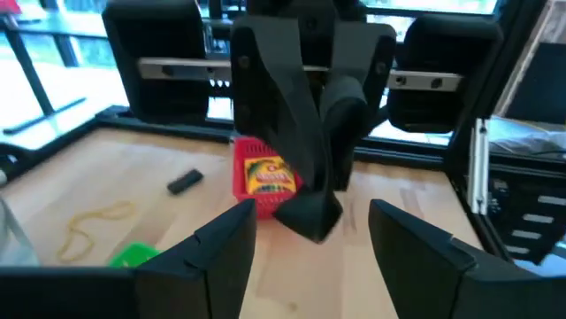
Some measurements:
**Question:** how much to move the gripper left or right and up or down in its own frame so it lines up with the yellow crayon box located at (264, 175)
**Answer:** left: 0.044 m, down: 0.120 m

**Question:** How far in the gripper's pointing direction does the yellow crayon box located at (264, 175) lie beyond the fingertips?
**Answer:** approximately 0.324 m

